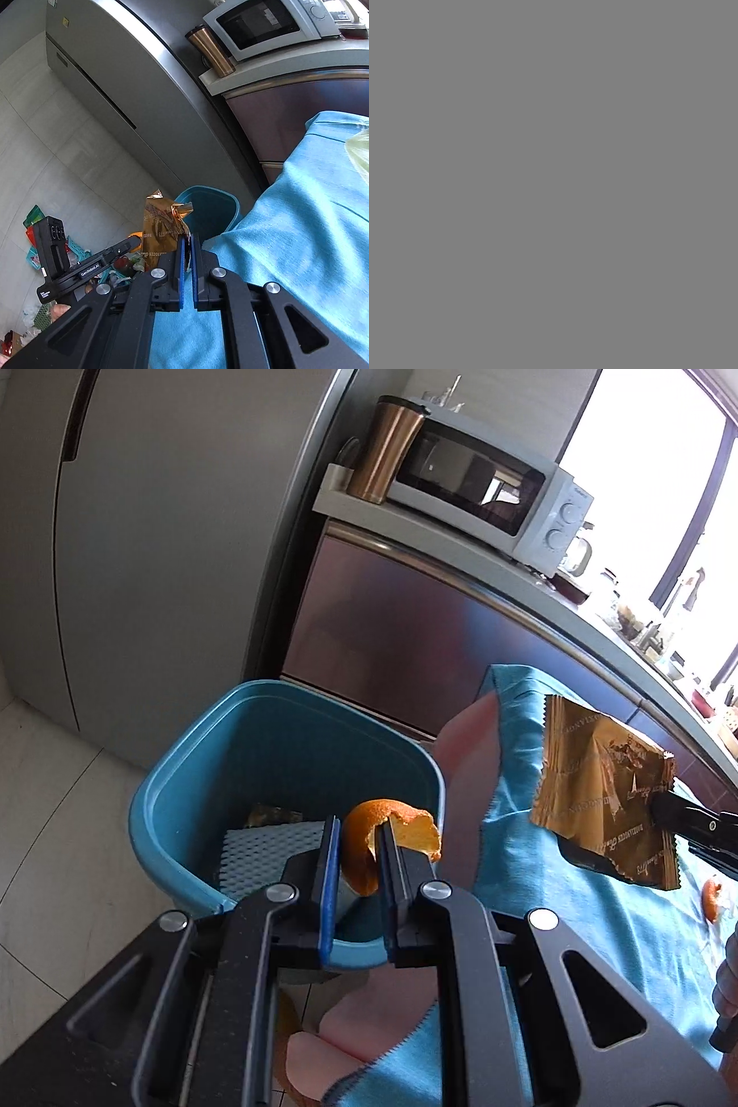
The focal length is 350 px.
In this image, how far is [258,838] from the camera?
0.295 meters

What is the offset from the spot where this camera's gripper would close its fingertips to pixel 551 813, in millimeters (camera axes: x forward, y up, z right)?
(-1, 2, 81)

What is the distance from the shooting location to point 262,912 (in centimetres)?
6.8

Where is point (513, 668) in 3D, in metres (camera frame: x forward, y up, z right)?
(0.421, 0.090, 0.188)

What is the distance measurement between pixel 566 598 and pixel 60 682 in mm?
1290

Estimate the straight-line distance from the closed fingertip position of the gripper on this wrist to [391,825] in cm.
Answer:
2.5

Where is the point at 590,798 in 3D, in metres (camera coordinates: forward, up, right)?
(0.126, -0.026, 0.095)

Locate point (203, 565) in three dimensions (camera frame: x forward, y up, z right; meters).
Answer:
(0.447, 0.267, -0.253)

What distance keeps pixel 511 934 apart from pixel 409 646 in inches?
22.46

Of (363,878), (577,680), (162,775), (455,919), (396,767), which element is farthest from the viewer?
(577,680)

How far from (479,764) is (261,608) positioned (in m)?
0.398

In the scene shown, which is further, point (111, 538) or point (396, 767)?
point (111, 538)

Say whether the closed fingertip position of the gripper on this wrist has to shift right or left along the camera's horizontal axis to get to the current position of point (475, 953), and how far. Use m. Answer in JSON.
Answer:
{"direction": "right", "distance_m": 0.026}

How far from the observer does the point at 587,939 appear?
0.151m

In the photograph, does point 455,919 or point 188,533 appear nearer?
point 455,919

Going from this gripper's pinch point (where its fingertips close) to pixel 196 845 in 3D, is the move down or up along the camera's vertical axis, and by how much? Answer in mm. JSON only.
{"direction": "down", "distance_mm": 62}

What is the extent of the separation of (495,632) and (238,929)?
59.2 centimetres

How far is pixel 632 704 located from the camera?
58.2 cm

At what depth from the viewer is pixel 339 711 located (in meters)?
0.293

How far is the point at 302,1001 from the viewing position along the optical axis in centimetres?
62.2

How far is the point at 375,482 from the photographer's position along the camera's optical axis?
1.502 feet

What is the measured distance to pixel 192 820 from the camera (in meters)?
0.250

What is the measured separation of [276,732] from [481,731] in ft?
0.814

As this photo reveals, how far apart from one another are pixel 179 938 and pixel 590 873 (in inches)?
9.38

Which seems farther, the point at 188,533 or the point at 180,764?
the point at 188,533

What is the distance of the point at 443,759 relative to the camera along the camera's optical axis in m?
0.498

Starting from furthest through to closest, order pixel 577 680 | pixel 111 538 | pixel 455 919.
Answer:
pixel 577 680 > pixel 111 538 > pixel 455 919
